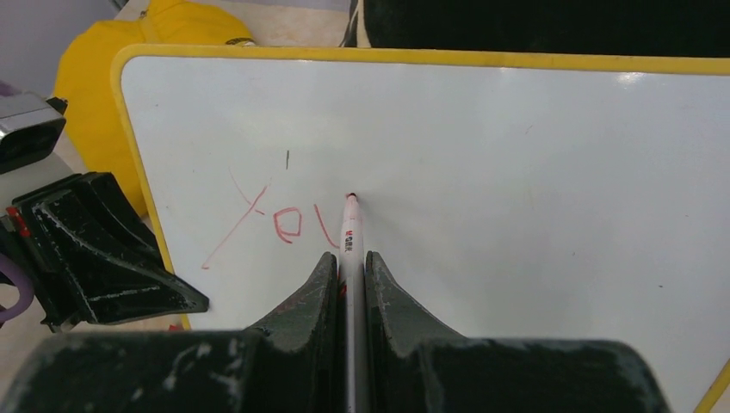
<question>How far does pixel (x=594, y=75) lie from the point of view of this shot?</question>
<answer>~0.152m.</answer>
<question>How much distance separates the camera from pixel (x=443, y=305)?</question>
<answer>~0.226m.</answer>
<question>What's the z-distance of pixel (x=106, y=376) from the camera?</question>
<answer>~0.031m.</answer>
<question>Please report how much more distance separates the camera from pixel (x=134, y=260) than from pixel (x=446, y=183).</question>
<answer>~0.066m.</answer>
